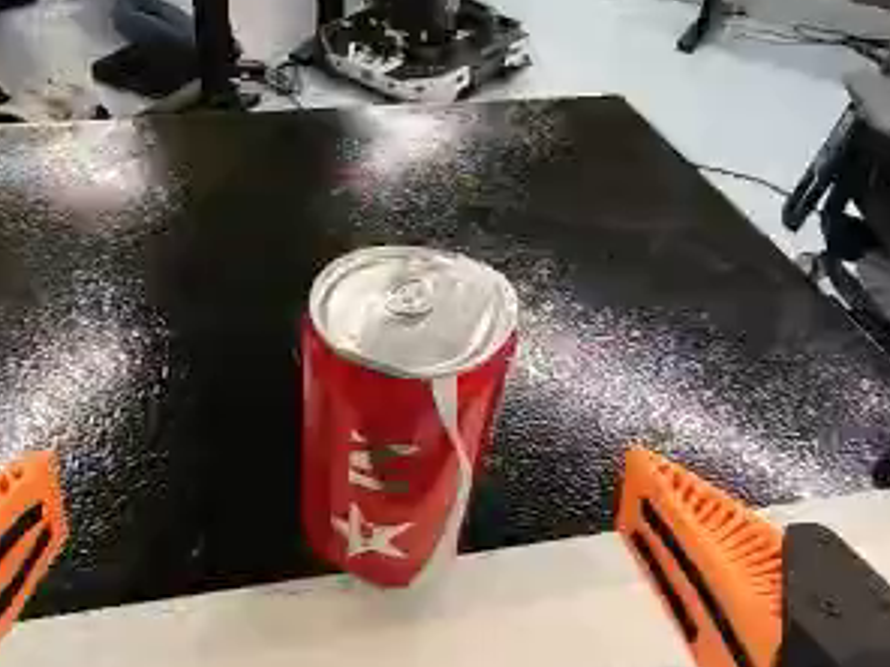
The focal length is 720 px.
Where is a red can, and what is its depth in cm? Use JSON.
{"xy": [404, 419], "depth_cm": 18.0}
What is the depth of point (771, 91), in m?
2.486
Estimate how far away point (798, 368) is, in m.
0.325
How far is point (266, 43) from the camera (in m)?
2.597
